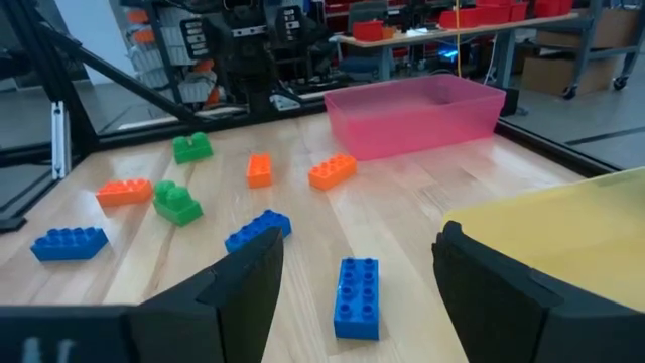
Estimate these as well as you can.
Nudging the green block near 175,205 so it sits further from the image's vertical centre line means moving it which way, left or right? Left.
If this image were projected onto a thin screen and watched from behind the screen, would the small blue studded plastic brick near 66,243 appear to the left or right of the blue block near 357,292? Right.
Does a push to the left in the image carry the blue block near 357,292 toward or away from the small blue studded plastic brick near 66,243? Toward.
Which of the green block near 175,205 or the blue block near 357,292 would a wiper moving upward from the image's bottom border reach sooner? The blue block.
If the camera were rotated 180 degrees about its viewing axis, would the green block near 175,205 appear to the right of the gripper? Yes.
